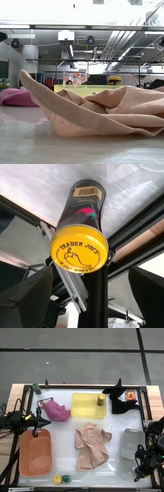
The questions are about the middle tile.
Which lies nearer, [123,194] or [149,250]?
[123,194]

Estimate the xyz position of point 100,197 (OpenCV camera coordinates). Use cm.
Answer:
(2.2, -5.7, 17.4)

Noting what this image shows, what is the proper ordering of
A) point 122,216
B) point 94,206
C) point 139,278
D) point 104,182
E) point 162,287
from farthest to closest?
point 122,216, point 104,182, point 94,206, point 139,278, point 162,287

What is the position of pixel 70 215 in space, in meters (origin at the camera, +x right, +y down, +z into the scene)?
(-0.010, -0.027, 0.131)

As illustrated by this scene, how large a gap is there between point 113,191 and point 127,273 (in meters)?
0.164

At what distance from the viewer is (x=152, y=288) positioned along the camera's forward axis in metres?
0.079

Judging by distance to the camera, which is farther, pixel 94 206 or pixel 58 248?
pixel 94 206

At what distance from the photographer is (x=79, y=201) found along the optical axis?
0.148 metres

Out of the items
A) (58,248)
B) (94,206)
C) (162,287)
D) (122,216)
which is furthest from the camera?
(122,216)

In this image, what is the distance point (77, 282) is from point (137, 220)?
0.405 ft

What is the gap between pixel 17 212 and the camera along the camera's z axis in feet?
0.768

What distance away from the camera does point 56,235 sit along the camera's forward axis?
0.123 metres

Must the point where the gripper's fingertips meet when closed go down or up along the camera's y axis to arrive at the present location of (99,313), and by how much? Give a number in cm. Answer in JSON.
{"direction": "down", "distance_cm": 7.1}

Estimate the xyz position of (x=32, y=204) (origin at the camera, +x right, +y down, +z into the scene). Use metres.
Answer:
(-0.075, -0.062, 0.220)

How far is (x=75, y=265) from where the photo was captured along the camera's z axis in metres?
0.136

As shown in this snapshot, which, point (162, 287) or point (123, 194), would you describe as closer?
point (162, 287)

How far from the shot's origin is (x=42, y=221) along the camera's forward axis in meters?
0.240

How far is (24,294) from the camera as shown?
63 mm

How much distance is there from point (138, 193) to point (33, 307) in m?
0.184

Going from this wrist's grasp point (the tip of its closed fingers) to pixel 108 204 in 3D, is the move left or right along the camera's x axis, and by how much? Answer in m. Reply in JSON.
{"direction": "right", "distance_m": 0.030}

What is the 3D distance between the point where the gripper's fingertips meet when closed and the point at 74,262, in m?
0.029

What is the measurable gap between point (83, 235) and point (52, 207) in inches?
5.00

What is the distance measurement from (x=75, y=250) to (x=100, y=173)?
111mm

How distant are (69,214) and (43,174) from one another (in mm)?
91

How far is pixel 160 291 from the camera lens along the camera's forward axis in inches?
2.86

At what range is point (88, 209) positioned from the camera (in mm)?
137

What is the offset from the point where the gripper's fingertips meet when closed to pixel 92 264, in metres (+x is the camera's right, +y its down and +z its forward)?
(0.002, -0.003, 0.023)
